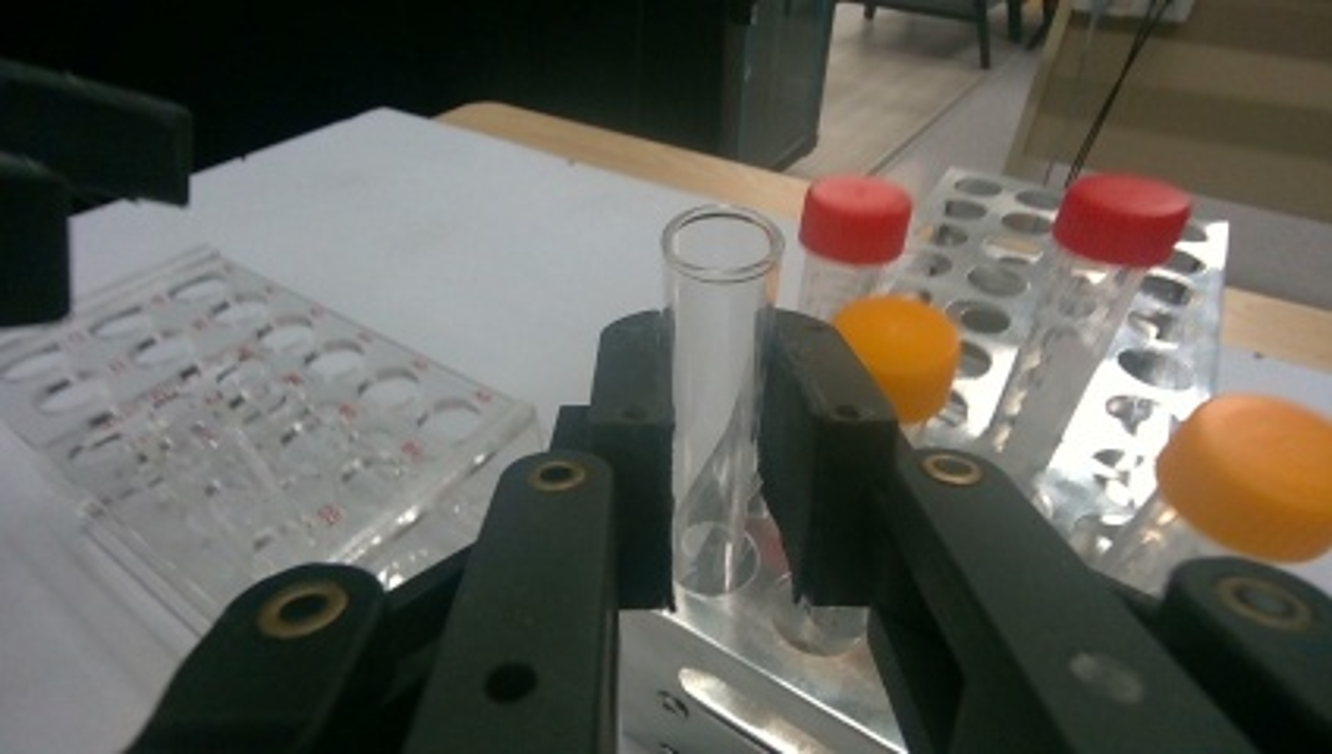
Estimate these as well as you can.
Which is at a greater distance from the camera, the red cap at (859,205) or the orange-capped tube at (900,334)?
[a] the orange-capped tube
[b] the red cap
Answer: [b] the red cap
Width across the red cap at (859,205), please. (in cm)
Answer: 2.0 centimetres
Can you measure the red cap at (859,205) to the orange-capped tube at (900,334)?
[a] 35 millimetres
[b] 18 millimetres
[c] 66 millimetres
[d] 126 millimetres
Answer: [a] 35 millimetres
